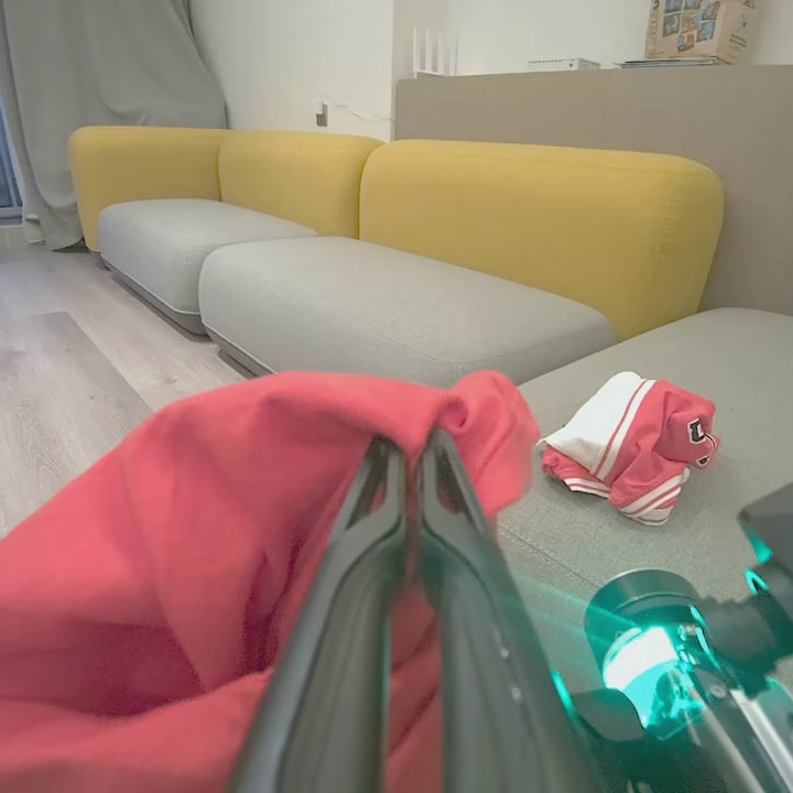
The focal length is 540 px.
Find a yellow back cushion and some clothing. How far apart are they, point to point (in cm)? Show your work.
Yellow back cushion: pixel (588, 224), depth ≈ 128.4 cm
Clothing: pixel (637, 436), depth ≈ 50.6 cm
Gap across the image ≈ 46.4 cm
Depth gap = 128.4 - 50.6 = 77.8 cm
Distance = √(gap across the image² + depth gap²) = √(46.4² + 77.8²) = 90.6 cm
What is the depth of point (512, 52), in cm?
200.0
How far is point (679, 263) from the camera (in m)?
1.234
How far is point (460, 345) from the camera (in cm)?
97.5
